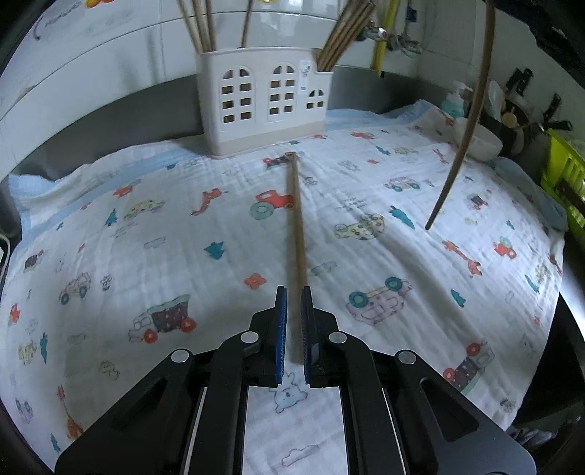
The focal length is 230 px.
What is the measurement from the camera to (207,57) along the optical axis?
17.0 cm

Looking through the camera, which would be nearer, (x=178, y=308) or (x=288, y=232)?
(x=178, y=308)

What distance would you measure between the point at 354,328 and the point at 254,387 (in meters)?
0.072

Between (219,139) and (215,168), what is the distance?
39mm

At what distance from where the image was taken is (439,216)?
20.9cm

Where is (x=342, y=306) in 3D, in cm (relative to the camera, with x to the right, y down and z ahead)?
(3.1, 4.7, 14.2)

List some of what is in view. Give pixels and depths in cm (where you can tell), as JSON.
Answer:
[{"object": "green crate", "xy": [562, 175]}, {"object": "vehicle-print cloth", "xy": [164, 233], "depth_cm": 18.0}, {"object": "white holder", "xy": [263, 101], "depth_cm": 24.5}]

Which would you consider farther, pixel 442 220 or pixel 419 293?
pixel 442 220

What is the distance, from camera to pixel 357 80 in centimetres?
38.7

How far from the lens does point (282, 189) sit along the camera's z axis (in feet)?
0.739

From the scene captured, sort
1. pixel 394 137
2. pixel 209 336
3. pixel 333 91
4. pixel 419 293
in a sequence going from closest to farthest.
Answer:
pixel 209 336 < pixel 419 293 < pixel 394 137 < pixel 333 91

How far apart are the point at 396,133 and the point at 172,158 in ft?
1.280

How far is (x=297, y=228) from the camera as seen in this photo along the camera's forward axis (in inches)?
7.40

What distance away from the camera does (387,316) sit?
0.137m

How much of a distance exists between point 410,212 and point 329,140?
17.7cm

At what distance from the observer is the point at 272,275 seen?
0.157m

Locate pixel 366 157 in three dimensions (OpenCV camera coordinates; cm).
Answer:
(9.9, -10.8, 28.6)

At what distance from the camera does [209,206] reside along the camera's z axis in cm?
20.6
